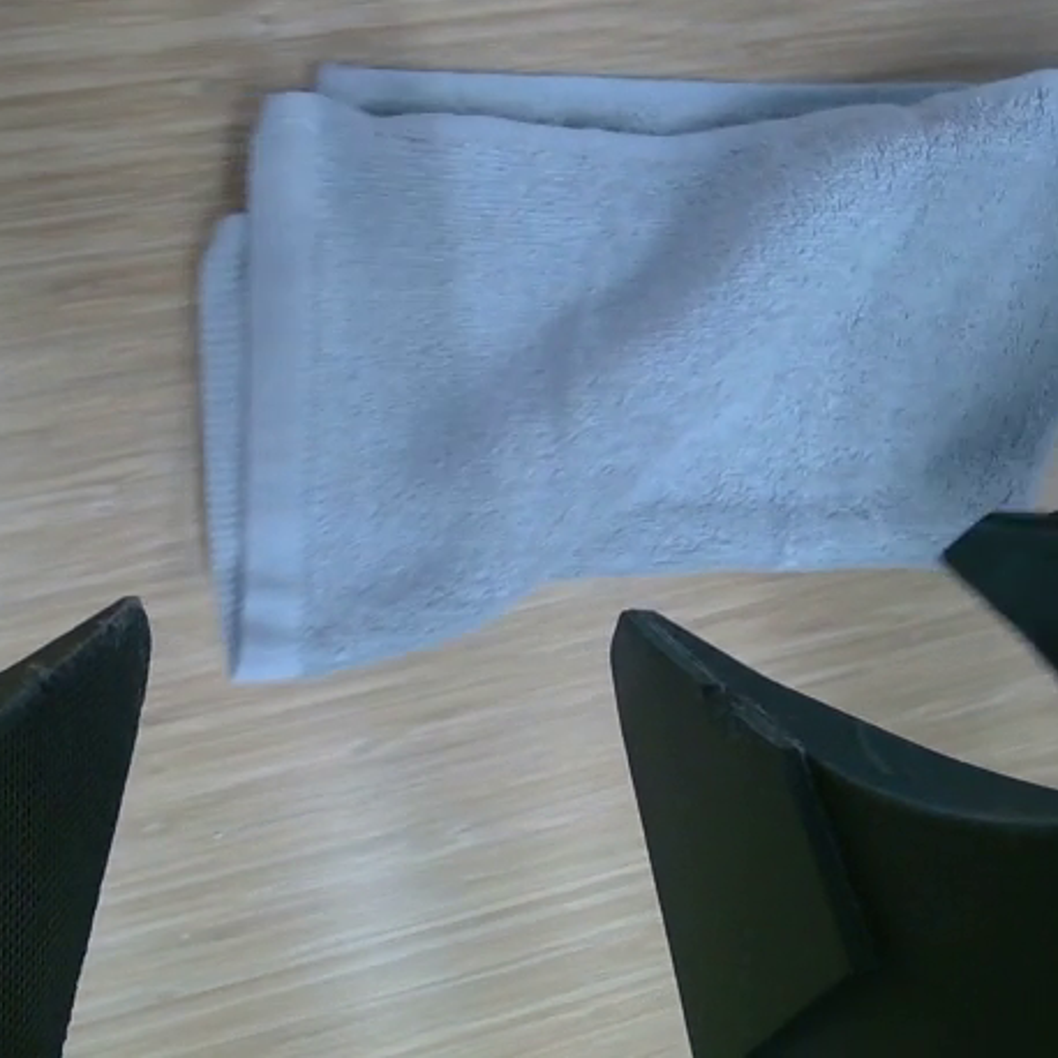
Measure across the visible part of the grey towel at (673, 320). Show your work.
Physical span ≈ 13.0 cm
Opposite edges: (673, 84), (673, 571)
Span in pixels = 571 − 84 = 487 px
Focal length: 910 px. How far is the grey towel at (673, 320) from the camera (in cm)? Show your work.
Distance = focal length × physical span ÷ span in pixels = 910 × 13.0 ÷ 487 = 24.3 cm
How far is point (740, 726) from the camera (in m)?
0.093
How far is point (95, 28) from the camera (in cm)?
19.2
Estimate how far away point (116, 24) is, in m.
0.193
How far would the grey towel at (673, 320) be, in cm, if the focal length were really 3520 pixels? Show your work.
Distance = focal length × physical span ÷ span in pixels = 3520 × 13.0 ÷ 487 = 94.0 cm
